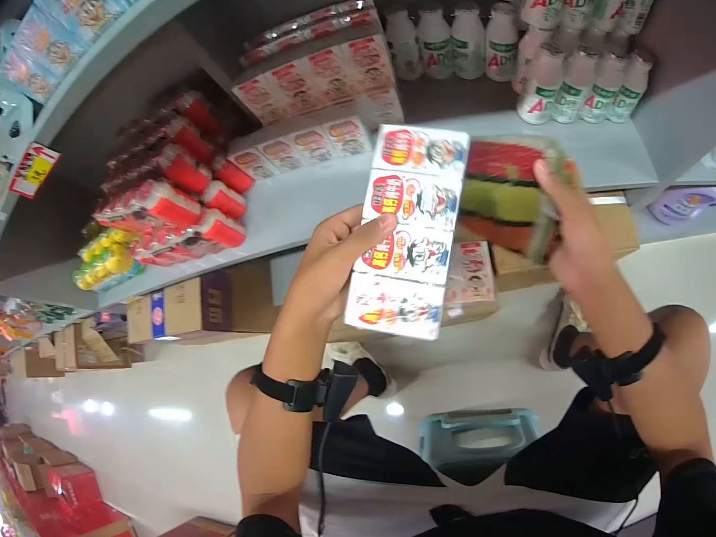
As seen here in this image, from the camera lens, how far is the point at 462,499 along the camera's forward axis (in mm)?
350

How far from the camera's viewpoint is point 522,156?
273 mm

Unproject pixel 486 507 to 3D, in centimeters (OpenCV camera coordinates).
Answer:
(15.6, 31.2, 31.2)

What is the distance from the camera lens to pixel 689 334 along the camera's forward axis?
0.739ft

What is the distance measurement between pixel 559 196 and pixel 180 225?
0.468 m

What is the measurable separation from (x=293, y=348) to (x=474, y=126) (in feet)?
1.243

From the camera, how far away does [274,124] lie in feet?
1.394

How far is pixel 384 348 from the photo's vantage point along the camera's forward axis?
90.3cm

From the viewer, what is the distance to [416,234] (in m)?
0.293

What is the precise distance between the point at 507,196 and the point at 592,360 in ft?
0.667

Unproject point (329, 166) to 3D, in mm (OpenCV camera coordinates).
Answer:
(-47, -158, 488)

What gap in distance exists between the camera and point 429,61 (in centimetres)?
42.8

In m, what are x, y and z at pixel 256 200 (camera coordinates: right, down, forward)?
(-0.171, -0.113, 0.515)

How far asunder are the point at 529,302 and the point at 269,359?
72.2cm

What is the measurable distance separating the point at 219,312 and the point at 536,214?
2.172 ft

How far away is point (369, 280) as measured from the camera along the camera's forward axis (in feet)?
0.989

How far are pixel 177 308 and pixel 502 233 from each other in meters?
0.681

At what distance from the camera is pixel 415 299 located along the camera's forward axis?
289 mm
